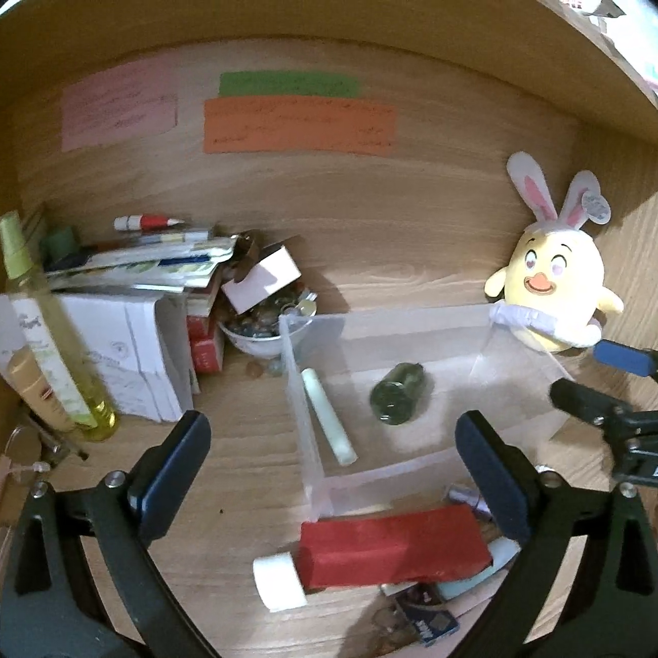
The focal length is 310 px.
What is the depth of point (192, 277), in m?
0.216
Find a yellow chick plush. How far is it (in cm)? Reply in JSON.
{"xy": [551, 279], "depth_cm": 32.2}
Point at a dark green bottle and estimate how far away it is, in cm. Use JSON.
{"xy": [394, 398], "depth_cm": 25.9}
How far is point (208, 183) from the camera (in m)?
0.291
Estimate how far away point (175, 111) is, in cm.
23.4
